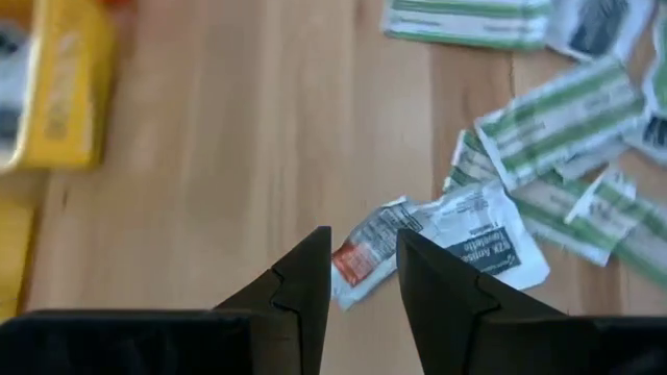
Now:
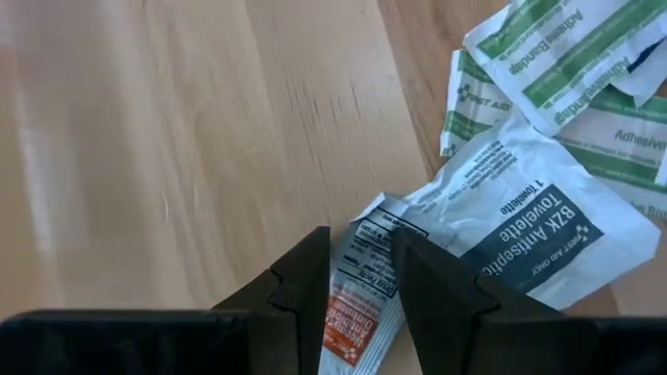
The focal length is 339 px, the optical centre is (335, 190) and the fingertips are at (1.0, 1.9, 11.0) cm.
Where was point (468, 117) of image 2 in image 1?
[463, 171]
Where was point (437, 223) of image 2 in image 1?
[431, 224]
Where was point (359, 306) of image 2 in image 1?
[367, 256]
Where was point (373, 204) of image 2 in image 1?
[397, 201]
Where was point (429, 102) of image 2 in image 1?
[445, 151]
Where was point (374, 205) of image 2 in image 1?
[397, 202]
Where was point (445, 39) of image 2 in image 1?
[465, 111]
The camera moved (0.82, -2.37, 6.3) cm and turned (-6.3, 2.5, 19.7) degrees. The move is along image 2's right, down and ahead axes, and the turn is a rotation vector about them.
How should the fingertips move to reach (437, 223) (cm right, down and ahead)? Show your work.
Match in image 1: (431, 224)
Lens distortion: small
Corrected for the turn = (431, 224) rotated by (6.3, -2.5, -19.7) degrees = (415, 156)
Parallax in y = 156 − 223 = -67 px
Pixels from centre = 156 − 190 = -34 px
Depth = (focal length × move down − pixels from centre × move ahead) ÷ parallax = (339 × (-2.37) − (-34) × 6.3) ÷ (-67) = (-803.43 − (-214.2)) ÷ (-67) = -589.23 ÷ (-67) = 8.8 cm
Right of the camera = (x − centre x) × depth ÷ focal length = (437 − 335) × 8.8 ÷ 339 = 2.6 cm
Down from the camera = (y − centre y) × depth ÷ focal length = (223 − 190) × 8.8 ÷ 339 = 0.9 cm
Offset = (right, down, depth) − fingertips = (2.6, 0.9, 8.8) − (1.0, 1.9, 11.0) = (1.6, -1.0, -2.2) cm
Between the fingers? maybe
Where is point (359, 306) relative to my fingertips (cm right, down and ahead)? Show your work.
Match in image 1: (367, 256)
Lens distortion: small
Corrected for the turn = (367, 256) rotated by (6.3, -2.5, -19.7) degrees = (366, 207)
Parallax in y = 207 − 306 = -99 px
Pixels from centre = 207 − 190 = 17 px
Depth = (focal length × move down − pixels from centre × move ahead) ÷ parallax = (339 × (-2.37) − 17 × 6.3) ÷ (-99) = (-803.43 − 107.1) ÷ (-99) = -910.53 ÷ (-99) = 9.2 cm
Right of the camera = (x − centre x) × depth ÷ focal length = (359 − 335) × 9.2 ÷ 339 = 0.7 cm
Down from the camera = (y − centre y) × depth ÷ focal length = (306 − 190) × 9.2 ÷ 339 = 3.1 cm
Offset = (right, down, depth) − fingertips = (0.7, 3.1, 9.2) − (1.0, 1.9, 11.0) = (-0.3, 1.2, -1.8) cm
Between the fingers? yes
